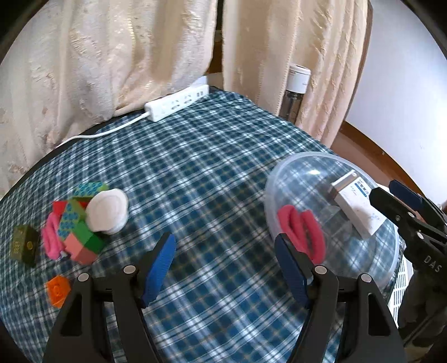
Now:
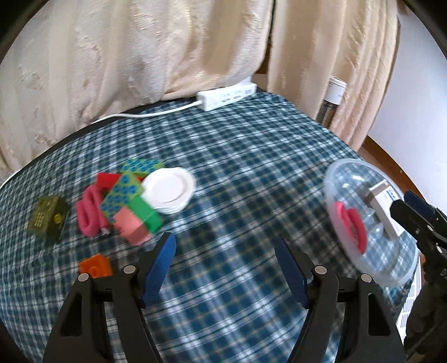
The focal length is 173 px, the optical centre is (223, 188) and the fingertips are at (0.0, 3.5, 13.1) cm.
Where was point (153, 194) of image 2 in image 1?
[94, 217]
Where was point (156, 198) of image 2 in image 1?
[96, 221]
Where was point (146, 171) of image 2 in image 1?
[92, 195]
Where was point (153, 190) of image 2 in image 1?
[93, 214]
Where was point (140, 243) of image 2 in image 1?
[90, 263]
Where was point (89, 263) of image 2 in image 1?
[52, 283]
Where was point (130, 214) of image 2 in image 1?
[75, 239]
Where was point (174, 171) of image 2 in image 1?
[112, 192]
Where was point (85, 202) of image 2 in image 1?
[48, 229]
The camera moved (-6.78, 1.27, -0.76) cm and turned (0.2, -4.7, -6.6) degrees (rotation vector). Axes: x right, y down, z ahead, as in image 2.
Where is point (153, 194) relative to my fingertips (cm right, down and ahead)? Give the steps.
Same point in image 1: (94, 217)
Lens distortion: too large to triangulate
Estimated depth ~ 18.8 cm
Right of the camera ~ -8.1 cm
Down from the camera ~ 0.6 cm
Offset = (right, down, depth) - fingertips = (-8.1, 0.6, 18.8) - (0.0, 3.5, 13.1) = (-8.1, -2.9, 5.7) cm
If I closed now, would that point be between the fingertips? no
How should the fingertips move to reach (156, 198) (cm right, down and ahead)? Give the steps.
Same point in image 1: (96, 221)
Lens distortion: too large to triangulate
Estimated depth ~ 18.5 cm
Right of the camera ~ -7.7 cm
Down from the camera ~ 1.1 cm
Offset = (right, down, depth) - fingertips = (-7.7, 1.1, 18.5) - (0.0, 3.5, 13.1) = (-7.7, -2.4, 5.4) cm
If I closed now, would that point be between the fingertips? no
